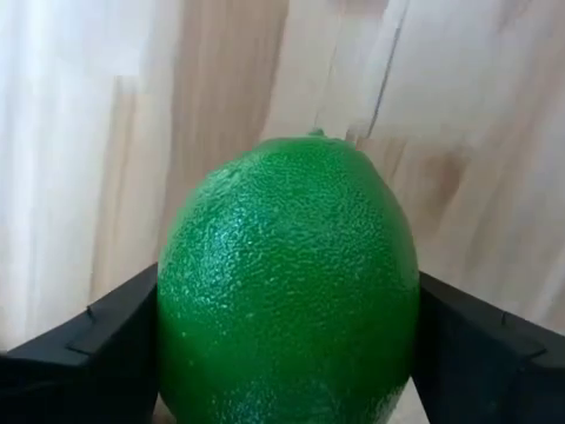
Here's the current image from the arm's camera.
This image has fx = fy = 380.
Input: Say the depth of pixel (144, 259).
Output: The depth is 17.1cm.
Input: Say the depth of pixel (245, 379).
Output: The depth is 7.1cm.
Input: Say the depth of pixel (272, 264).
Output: The depth is 7.1cm.
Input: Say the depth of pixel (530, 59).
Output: The depth is 12.4cm.
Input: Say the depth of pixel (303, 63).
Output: The depth is 13.7cm.
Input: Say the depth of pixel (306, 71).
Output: The depth is 13.8cm.
